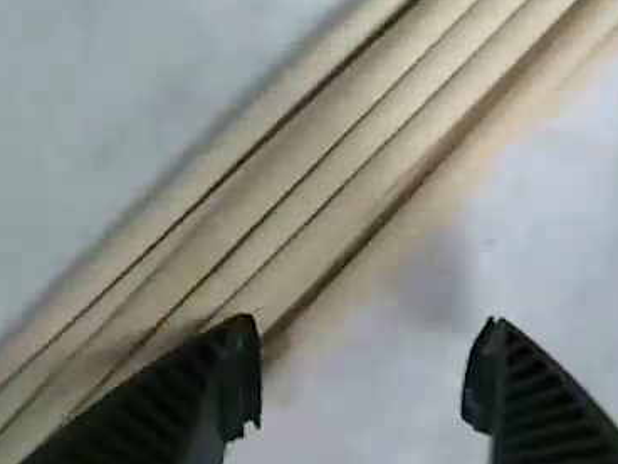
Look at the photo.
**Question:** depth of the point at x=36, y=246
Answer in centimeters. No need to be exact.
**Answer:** 14

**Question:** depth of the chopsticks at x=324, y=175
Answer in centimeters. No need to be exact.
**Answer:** 14

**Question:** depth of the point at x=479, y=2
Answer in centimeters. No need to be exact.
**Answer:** 14

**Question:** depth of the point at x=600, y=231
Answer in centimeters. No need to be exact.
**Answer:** 15

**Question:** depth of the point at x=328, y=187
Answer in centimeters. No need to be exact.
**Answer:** 14

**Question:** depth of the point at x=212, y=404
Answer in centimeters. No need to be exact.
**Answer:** 11

